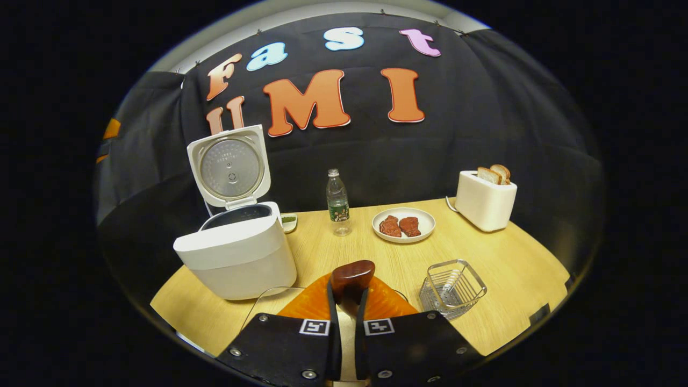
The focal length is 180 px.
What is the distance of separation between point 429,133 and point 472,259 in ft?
1.920

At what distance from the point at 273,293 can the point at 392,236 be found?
36.5 centimetres

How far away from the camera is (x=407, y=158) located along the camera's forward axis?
2.267 feet

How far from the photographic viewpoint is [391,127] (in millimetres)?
645

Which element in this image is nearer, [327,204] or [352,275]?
[352,275]

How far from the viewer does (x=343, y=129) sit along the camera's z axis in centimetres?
66.1

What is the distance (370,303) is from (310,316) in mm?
37

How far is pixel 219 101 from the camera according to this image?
599 millimetres

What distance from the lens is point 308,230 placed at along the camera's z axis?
61.1 cm

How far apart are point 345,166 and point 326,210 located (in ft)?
0.790

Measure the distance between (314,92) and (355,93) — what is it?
0.554 ft

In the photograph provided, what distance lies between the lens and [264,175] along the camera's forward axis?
47.1 centimetres

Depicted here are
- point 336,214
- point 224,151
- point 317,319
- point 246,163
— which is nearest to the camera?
point 317,319

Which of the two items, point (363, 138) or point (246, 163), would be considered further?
point (363, 138)

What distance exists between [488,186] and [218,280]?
0.698 m

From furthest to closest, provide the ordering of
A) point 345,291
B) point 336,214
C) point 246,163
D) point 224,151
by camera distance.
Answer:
1. point 336,214
2. point 246,163
3. point 224,151
4. point 345,291

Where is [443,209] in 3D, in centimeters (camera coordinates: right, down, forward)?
(40.3, 5.6, 62.5)

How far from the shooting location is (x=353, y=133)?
0.665 meters

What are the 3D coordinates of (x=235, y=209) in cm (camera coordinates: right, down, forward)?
(-33.1, 4.3, 44.5)

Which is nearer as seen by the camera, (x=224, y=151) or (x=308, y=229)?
(x=224, y=151)

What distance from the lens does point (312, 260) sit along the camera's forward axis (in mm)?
437

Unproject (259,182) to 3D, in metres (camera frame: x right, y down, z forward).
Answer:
(-0.256, -0.051, 0.475)

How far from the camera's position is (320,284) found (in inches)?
4.34
